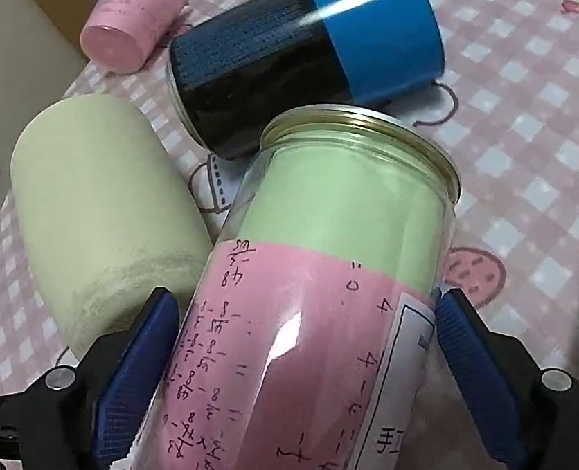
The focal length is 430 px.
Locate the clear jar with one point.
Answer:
[305, 288]

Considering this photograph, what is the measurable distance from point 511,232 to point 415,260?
0.068 m

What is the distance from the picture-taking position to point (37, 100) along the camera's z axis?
858 millimetres

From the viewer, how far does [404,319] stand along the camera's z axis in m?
0.093

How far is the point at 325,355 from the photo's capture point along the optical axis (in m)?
0.084

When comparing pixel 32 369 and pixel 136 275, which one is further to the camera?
pixel 32 369

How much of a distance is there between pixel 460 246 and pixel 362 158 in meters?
0.070

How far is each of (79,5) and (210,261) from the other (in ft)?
3.477

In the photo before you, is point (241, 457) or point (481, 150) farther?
point (481, 150)

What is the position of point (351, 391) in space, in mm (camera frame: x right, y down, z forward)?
(12, 32, 84)

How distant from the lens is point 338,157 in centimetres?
10.1

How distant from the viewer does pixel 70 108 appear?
0.514ft

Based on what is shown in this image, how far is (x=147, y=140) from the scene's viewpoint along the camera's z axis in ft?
0.523

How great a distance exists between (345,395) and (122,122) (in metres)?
0.134

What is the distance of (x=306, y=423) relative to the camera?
0.080m

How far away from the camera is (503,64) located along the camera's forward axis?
17.5 cm

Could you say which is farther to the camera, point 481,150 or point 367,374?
point 481,150

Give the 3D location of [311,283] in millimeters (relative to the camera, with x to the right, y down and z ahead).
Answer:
(5, 10, 89)
